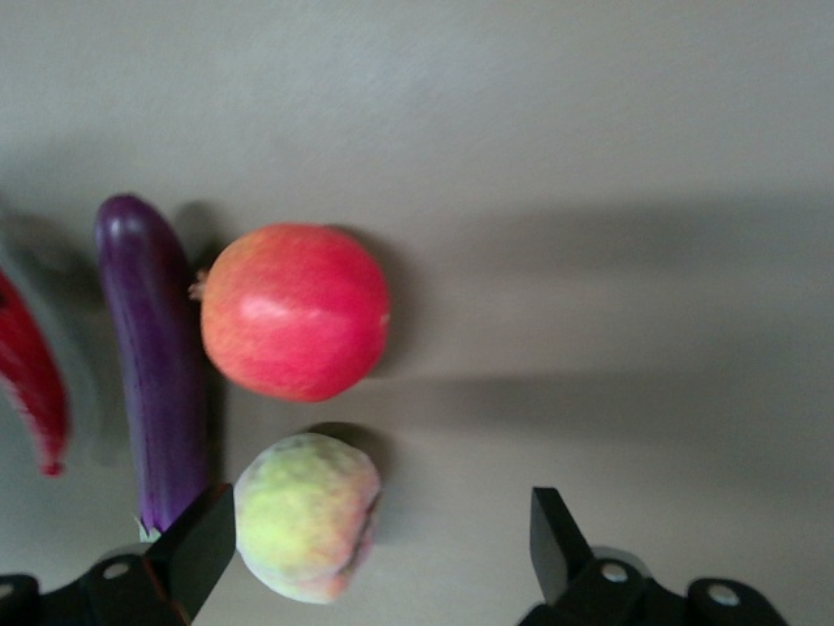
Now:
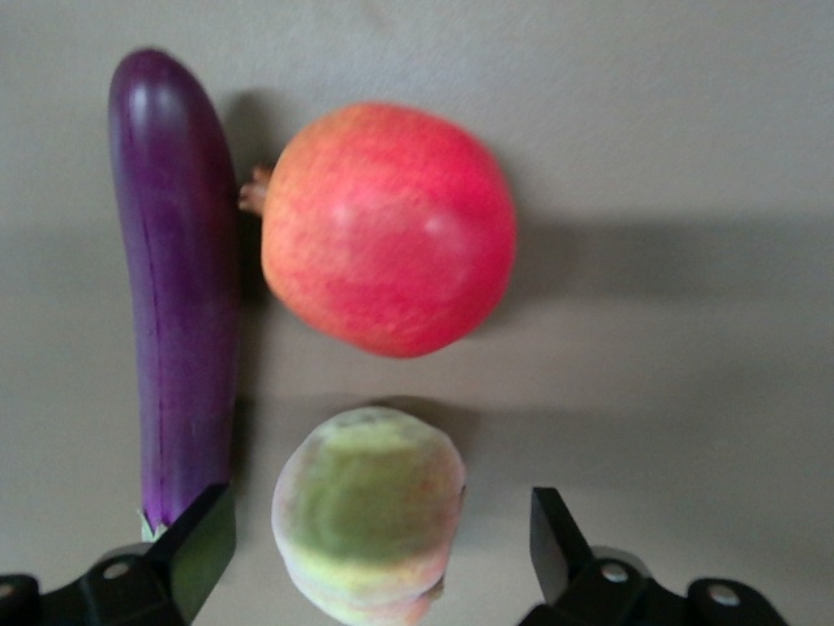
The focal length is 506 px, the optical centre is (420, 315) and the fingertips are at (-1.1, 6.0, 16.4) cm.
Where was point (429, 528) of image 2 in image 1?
[337, 524]
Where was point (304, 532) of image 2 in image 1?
[247, 530]
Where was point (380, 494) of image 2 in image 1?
[300, 501]
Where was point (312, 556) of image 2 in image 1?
[253, 546]
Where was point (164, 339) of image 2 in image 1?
[145, 391]
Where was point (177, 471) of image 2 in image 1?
[164, 487]
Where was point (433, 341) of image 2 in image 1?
[326, 391]
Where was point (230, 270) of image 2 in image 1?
[190, 338]
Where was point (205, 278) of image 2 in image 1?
[172, 346]
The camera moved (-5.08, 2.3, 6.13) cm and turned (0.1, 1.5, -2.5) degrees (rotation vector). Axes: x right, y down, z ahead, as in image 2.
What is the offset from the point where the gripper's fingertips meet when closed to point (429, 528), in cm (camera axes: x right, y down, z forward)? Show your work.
In image 1: (337, 524)
Lens distortion: small
Without the rotation = (337, 524) rotated by (-0.1, -1.5, 2.5) degrees = (314, 522)
Parallax in x = 314 - 429 = -115 px
Pixels from centre = 314 - 420 = -106 px
Depth = (focal length * move right - pixels from centre * move ahead) / parallax = (506 * (-5.08) - (-106) * 6.13) / (-115) = (-2570.48 - (-649.78)) / (-115) = -1920.7 / (-115) = 16.7 cm
Right of the camera = (x - centre x) * depth / focal length = (429 - 420) * 16.7 / 506 = 0.3 cm
Down from the camera = (y - centre y) * depth / focal length = (528 - 315) * 16.7 / 506 = 7.0 cm
Offset = (right, down, depth) - fingertips = (0.3, 7.0, 16.7) - (-1.1, 6.0, 16.4) = (1.4, 1.0, 0.3) cm
Between the fingers? maybe
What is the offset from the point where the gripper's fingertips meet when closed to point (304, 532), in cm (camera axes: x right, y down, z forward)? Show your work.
In image 1: (247, 530)
Lens distortion: small
Without the rotation = (247, 530) rotated by (-0.1, -1.5, 2.5) degrees = (223, 525)
Parallax in x = 223 - 304 = -81 px
Pixels from centre = 223 - 420 = -197 px
Depth = (focal length * move right - pixels from centre * move ahead) / parallax = (506 * (-5.08) - (-197) * 6.13) / (-81) = (-2570.48 - (-1207.61)) / (-81) = -1362.87 / (-81) = 16.8 cm
Right of the camera = (x - centre x) * depth / focal length = (304 - 420) * 16.8 / 506 = -3.9 cm
Down from the camera = (y - centre y) * depth / focal length = (532 - 315) * 16.8 / 506 = 7.2 cm
Offset = (right, down, depth) - fingertips = (-3.9, 7.2, 16.8) - (-1.1, 6.0, 16.4) = (-2.8, 1.2, 0.4) cm
Between the fingers? maybe
